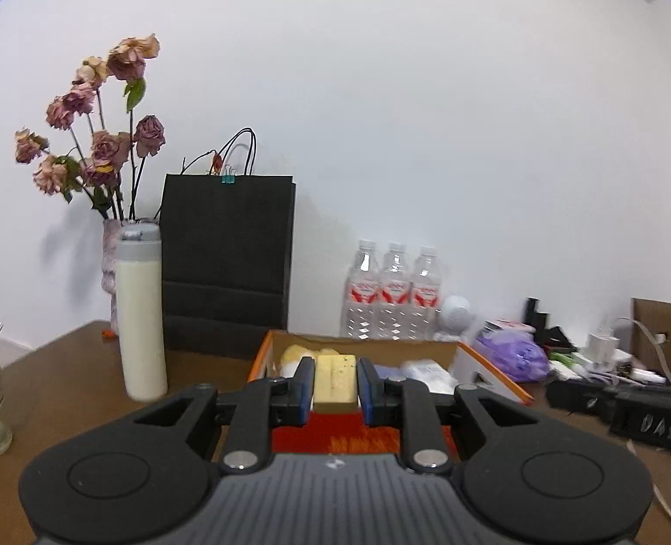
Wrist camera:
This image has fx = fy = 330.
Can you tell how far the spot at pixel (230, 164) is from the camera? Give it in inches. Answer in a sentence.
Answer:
The spot at pixel (230, 164) is at a depth of 24.7 inches.
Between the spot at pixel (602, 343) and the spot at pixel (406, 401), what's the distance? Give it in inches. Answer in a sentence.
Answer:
The spot at pixel (602, 343) and the spot at pixel (406, 401) are 28.5 inches apart.
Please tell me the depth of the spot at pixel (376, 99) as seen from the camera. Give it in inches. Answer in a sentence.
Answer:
The distance between the lens and the spot at pixel (376, 99) is 24.8 inches.
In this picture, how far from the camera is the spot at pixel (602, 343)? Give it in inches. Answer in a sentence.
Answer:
From where the picture was taken, the spot at pixel (602, 343) is about 20.5 inches away.
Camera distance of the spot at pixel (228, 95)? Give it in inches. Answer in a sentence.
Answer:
Judging by eye, the spot at pixel (228, 95) is 24.0 inches from the camera.
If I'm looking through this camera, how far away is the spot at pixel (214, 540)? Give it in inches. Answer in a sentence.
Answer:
The spot at pixel (214, 540) lies at roughly 1.4 inches from the camera.
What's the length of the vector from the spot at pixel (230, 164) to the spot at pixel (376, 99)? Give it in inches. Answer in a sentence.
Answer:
Measured in 3D, the distance from the spot at pixel (230, 164) to the spot at pixel (376, 99) is 13.4 inches.
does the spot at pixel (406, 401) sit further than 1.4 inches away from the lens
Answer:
yes
